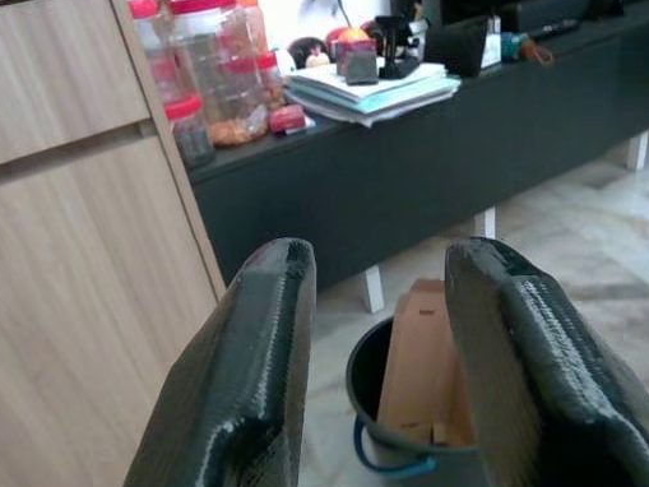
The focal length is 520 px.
1. Next: depth of pixel (380, 22) minus depth of pixel (94, 362). I need it in centimeters. Round it. Format: JSON
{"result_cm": 26}
2. For pixel (277, 251) and pixel (200, 352), how much farther from the camera is the first (centimeters)? Round it. Format: JSON
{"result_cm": 2}
3. Let me know the depth of pixel (91, 114). I need it in centimeters. Round it. Format: JSON
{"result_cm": 58}
4. I need to know which of pixel (61, 153) and pixel (268, 260) is farther from the camera. Format: JSON
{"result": "pixel (61, 153)"}
5. how far is it pixel (61, 153) to pixel (200, 352)
I need it in centimeters. Round it. Format: JSON
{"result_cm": 60}
